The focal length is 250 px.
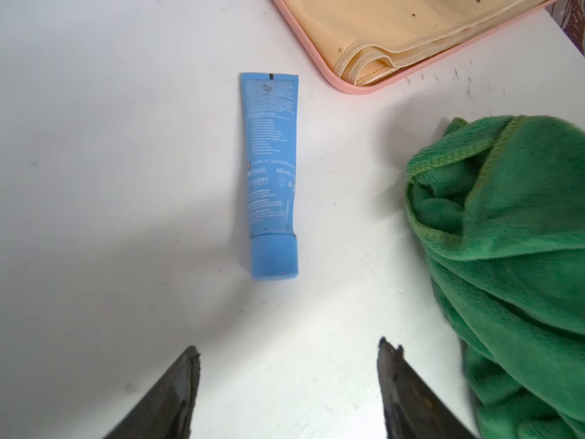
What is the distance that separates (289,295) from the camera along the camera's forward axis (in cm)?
16.1

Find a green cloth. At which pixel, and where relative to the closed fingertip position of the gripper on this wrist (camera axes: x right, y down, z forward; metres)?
[524,247], offset (0.111, -0.037, 0.022)

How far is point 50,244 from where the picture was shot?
5.51 inches

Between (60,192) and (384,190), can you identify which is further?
(384,190)

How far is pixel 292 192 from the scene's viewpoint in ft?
0.516

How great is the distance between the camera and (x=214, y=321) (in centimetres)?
14.9

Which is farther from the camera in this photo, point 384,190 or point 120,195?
point 384,190

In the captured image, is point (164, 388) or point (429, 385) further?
point (429, 385)

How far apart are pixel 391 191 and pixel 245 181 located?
113 millimetres

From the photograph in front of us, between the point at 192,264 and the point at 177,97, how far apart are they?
116mm

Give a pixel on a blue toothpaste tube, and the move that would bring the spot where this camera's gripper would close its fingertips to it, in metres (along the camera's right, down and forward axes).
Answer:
[271, 171], offset (-0.011, -0.078, 0.060)

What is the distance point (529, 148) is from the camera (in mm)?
131

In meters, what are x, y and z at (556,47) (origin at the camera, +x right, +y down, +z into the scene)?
(0.309, -0.189, 0.293)

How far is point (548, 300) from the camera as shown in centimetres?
11.9

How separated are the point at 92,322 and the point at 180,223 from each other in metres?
0.068

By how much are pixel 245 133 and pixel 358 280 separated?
0.423ft

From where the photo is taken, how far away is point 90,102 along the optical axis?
0.541 ft

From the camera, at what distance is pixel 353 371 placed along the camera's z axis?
0.521 ft

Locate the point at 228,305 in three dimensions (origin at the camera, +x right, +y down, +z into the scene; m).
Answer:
(-0.040, 0.050, 0.152)
